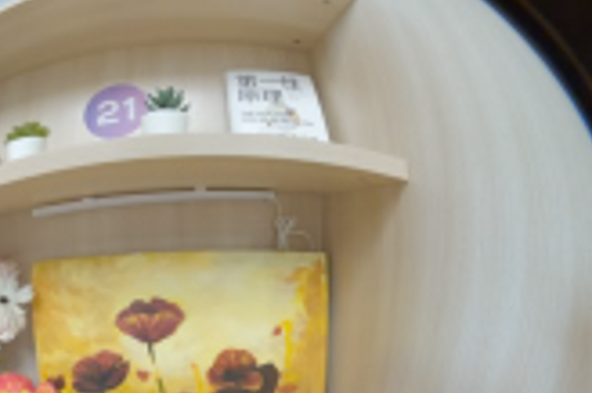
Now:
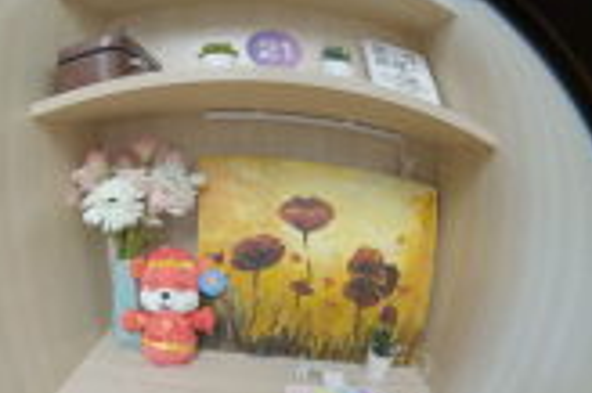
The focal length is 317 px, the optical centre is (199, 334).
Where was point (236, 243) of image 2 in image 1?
[75, 364]
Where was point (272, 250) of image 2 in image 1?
[114, 369]
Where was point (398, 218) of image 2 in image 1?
[272, 304]
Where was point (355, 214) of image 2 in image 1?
[212, 311]
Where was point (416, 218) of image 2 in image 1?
[297, 298]
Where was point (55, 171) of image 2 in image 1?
out of view
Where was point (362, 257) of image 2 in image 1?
[226, 363]
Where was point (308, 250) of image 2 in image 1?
[156, 364]
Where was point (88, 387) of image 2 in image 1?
out of view
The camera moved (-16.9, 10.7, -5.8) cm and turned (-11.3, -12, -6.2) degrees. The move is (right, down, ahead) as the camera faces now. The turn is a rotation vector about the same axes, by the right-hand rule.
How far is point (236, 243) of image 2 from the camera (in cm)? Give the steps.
In image 1: (75, 364)
Lens distortion: too large to triangulate
Estimated depth ≈ 59.2 cm
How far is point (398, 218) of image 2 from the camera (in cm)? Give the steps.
In image 1: (272, 304)
Lens distortion: too large to triangulate
Estimated depth ≈ 49.8 cm
